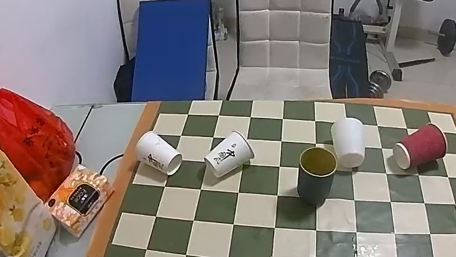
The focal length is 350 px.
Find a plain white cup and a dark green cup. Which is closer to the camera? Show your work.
Plain white cup: pixel (347, 130), depth ~ 72.8 cm
Dark green cup: pixel (315, 163), depth ~ 65.9 cm
Comparison: 65.9 < 72.8
Closer: dark green cup
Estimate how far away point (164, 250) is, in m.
0.632
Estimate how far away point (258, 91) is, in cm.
139.7
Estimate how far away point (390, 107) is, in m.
0.877
